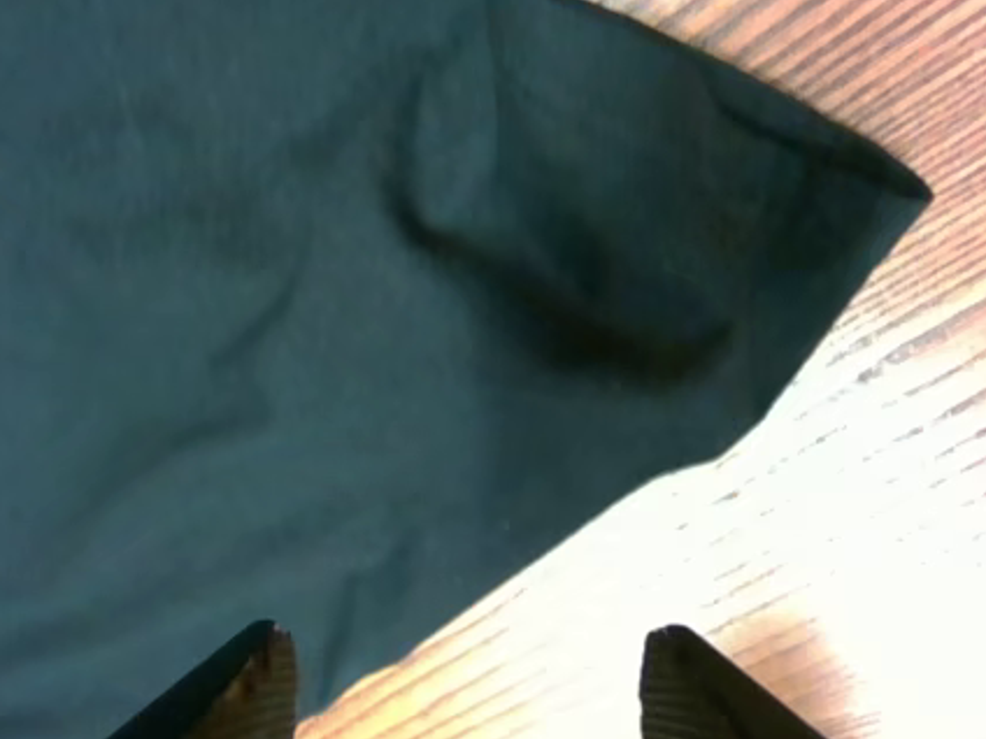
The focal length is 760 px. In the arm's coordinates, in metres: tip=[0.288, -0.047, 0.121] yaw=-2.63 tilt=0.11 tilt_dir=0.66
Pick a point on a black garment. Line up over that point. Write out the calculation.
Black garment: at (263, 273)
Going straight down, the gripper lands at: (520, 312)
Gap right in the image ≈ -0.074 m
Gap up in the image ≈ 0.008 m
Image right, in the arm's axes = (cos(yaw), sin(yaw)) = (cos(-2.63), sin(-2.63)) = (-0.872, -0.490)
Image up, in the arm's axes = (-sin(yaw), cos(yaw)) = (0.490, -0.872)
Move = gap right × image right + gap up × image up = -0.074 × (-0.872, -0.490) + 0.008 × (0.490, -0.872) = (0.068, 0.029) m
New position = tip + move = (0.288, -0.047) + (0.068, 0.029) = (0.356, -0.018) m
Distance to move = √(0.068² + 0.029²) = 0.074 m
Lined up before moving (within 0.02 m)? 0.074 ≥ 0.02, so no
